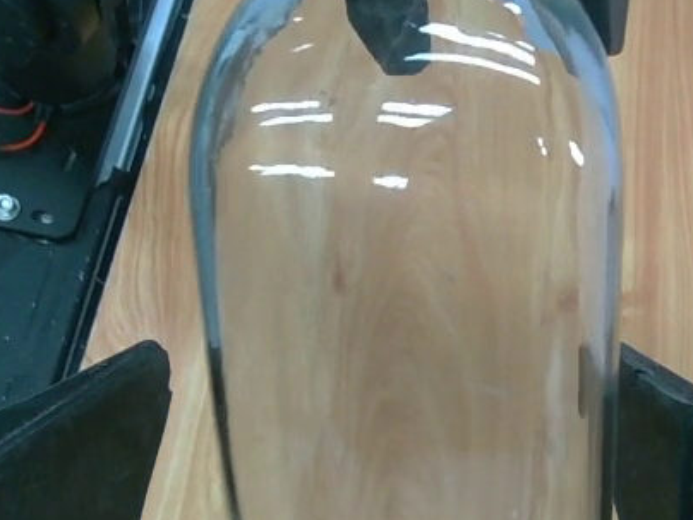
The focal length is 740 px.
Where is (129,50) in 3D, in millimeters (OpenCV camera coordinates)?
(-124, -121, 437)

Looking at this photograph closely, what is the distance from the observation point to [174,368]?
391 mm

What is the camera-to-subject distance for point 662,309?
0.443 meters

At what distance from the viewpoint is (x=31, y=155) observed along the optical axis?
409 millimetres

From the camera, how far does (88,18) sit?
1.070 ft

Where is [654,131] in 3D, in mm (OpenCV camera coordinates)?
(210, -88, 485)

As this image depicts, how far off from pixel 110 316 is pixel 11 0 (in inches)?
6.26

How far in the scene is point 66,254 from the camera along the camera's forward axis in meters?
0.400

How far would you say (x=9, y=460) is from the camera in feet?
0.309

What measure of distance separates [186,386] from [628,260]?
10.81 inches

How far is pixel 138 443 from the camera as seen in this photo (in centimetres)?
13.5

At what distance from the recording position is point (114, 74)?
16.59 inches

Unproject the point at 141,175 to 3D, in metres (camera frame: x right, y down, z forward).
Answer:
(-0.113, -0.047, 0.423)

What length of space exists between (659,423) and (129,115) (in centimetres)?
37.7

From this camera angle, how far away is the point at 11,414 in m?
0.107
